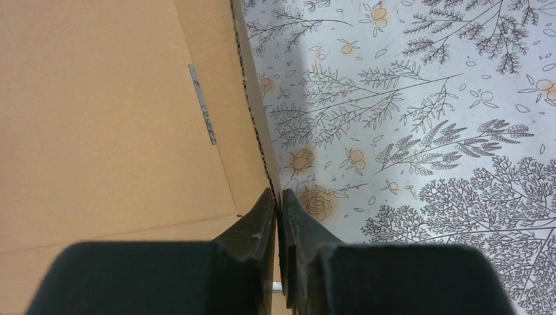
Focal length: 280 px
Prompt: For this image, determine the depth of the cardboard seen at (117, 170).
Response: Approximately 23.9 centimeters

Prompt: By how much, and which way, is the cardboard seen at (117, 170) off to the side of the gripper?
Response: 13.8 centimeters left

